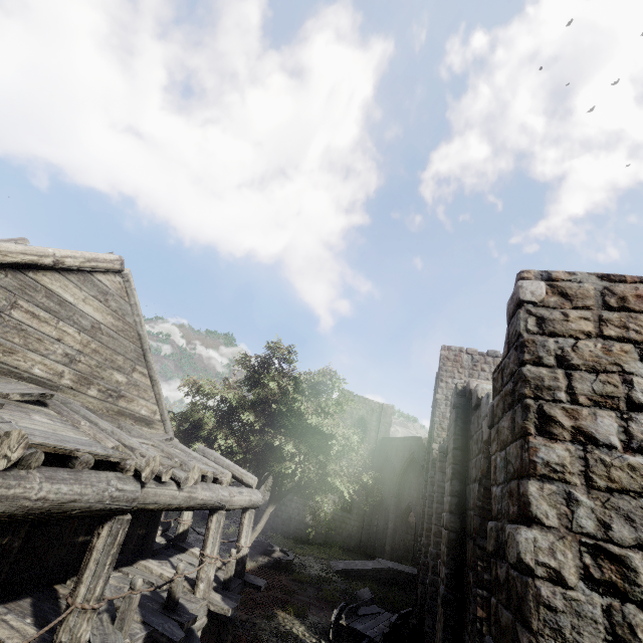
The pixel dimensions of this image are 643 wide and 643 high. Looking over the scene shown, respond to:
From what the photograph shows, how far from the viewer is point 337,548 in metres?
25.2

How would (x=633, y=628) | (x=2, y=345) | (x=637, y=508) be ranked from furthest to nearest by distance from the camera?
(x=2, y=345), (x=637, y=508), (x=633, y=628)

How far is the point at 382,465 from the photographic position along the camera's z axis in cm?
3086

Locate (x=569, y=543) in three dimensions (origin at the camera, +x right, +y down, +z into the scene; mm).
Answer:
(1816, 1624, 2357)

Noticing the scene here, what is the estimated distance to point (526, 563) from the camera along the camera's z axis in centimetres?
236

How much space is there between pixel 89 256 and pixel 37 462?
164 inches

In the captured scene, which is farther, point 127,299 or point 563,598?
point 127,299

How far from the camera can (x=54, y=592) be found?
19.8 feet

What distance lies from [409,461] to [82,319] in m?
26.9

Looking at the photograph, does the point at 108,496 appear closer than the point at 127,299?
Yes

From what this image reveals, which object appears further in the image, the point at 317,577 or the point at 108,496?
the point at 317,577

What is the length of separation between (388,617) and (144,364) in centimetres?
1336

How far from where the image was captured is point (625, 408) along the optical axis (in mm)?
2688

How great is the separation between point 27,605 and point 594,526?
8239mm

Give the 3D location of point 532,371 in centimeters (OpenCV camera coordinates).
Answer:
(198, 47, 301)

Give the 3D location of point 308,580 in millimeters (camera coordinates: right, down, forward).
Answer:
(-687, 14157, 17594)

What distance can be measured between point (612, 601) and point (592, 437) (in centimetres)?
108

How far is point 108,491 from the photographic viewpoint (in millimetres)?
4512

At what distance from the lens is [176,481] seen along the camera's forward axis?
6.43 m

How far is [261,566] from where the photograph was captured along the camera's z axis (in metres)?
18.1

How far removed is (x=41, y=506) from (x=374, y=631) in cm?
1229

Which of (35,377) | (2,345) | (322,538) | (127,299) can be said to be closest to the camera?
(2,345)

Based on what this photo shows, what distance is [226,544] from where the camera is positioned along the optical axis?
824 inches
